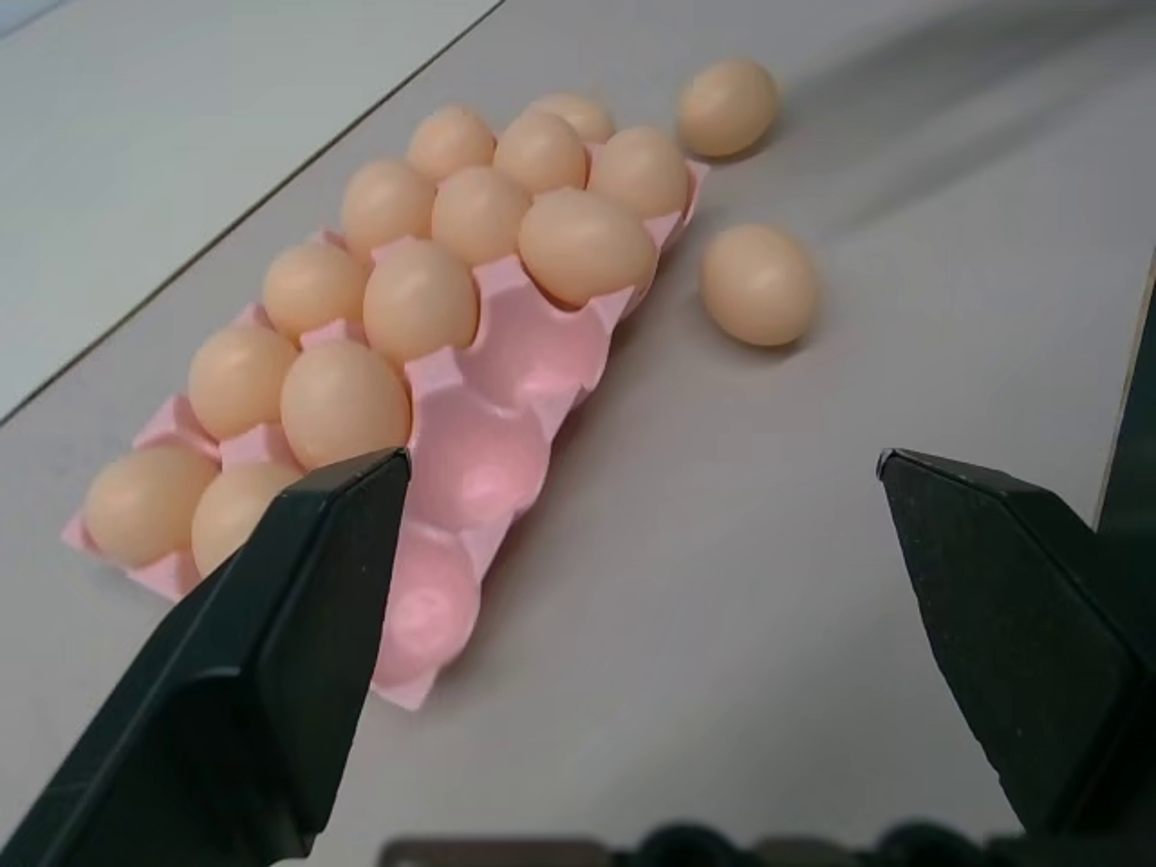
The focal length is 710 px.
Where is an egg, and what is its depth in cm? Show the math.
Location: (141, 497)
Opposite edges: (121, 564), (165, 447)
Size in the image = √((165 - 121)² + (564 - 447)²) = 125 px
Actual size ≈ 3.6 cm
Distance = focal length × actual size / size in the image = 710 × 3.6 / 125 = 20.4 cm
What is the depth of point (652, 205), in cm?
26.0
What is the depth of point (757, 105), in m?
0.296
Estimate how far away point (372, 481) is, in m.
0.085
